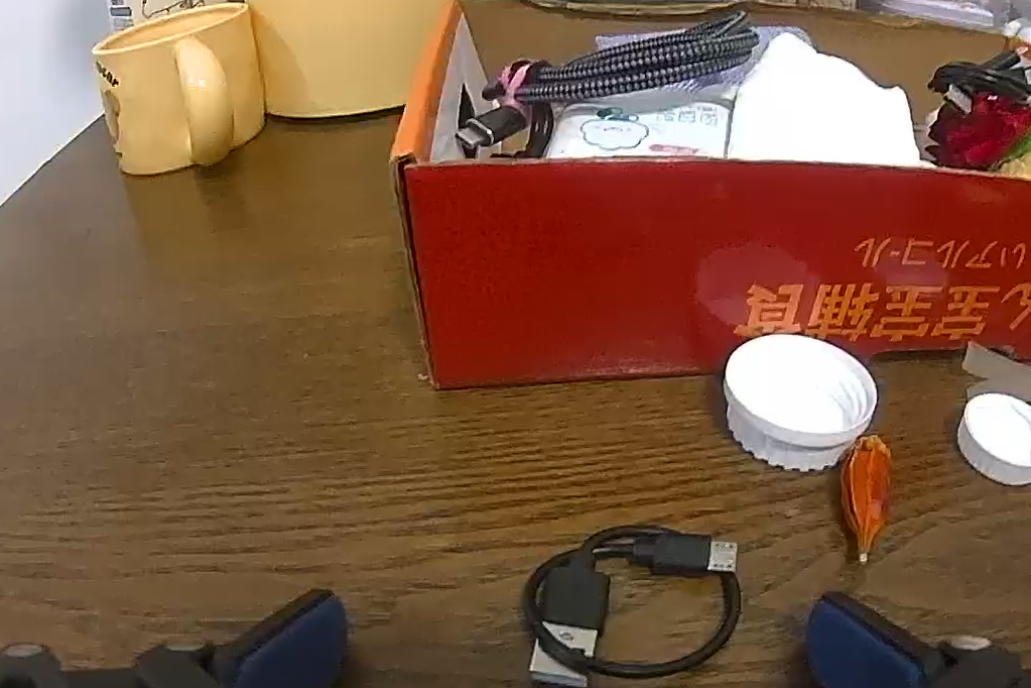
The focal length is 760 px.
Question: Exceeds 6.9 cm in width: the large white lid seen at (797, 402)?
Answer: no

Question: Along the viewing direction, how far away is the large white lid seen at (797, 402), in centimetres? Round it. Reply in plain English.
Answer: The range from the camera to the large white lid seen at (797, 402) is 19 cm.

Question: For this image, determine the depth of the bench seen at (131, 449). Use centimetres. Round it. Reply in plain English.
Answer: In this image, the depth of the bench seen at (131, 449) is roughly 20 cm.

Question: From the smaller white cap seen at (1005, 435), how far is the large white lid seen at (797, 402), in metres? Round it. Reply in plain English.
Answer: The real-world distance between the smaller white cap seen at (1005, 435) and the large white lid seen at (797, 402) is approximately 0.07 m.

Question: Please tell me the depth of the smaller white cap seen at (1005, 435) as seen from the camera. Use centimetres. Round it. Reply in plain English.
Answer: Looking through the camera, the smaller white cap seen at (1005, 435) is about 19 cm away.

